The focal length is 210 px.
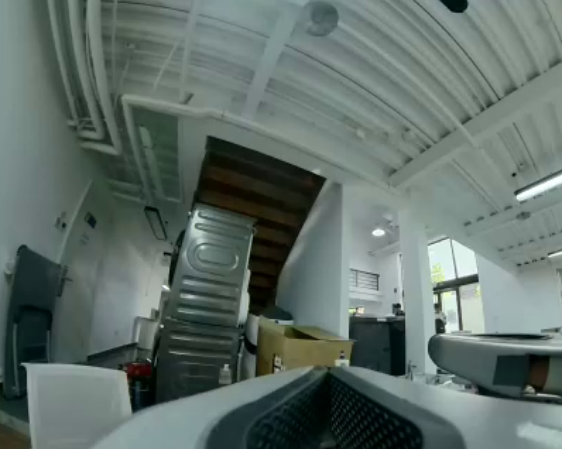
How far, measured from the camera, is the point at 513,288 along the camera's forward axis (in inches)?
137.22

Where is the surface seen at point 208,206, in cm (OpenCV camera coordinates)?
(-54.4, -13.9, 162.4)

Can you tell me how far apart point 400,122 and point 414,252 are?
1.296 meters

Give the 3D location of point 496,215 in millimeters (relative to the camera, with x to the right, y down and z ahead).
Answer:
(3172, -297, 2255)

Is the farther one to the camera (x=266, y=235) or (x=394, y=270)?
(x=394, y=270)

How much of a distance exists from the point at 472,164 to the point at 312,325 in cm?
245.5

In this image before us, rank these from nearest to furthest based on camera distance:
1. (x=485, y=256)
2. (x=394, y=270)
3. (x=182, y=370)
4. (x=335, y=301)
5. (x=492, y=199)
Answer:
1. (x=182, y=370)
2. (x=335, y=301)
3. (x=492, y=199)
4. (x=485, y=256)
5. (x=394, y=270)

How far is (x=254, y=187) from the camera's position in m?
2.337

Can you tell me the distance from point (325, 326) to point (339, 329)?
0.698 ft

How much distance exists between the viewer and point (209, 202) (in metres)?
2.369

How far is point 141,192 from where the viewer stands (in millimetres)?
2847

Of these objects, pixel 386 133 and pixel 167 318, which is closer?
pixel 167 318

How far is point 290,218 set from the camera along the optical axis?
259.4 cm

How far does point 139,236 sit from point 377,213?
5.390 m

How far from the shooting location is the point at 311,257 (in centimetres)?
236.1

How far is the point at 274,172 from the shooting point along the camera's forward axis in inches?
88.61

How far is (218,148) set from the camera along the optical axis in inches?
81.93

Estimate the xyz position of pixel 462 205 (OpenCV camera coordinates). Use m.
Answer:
(2.484, -0.374, 2.352)

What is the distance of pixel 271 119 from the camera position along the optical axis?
1872mm

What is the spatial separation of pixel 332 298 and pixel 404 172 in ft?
5.013

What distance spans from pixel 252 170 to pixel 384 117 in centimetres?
136.1

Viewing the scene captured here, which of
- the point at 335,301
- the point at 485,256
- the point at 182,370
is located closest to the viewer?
the point at 182,370

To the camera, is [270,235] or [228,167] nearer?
[228,167]
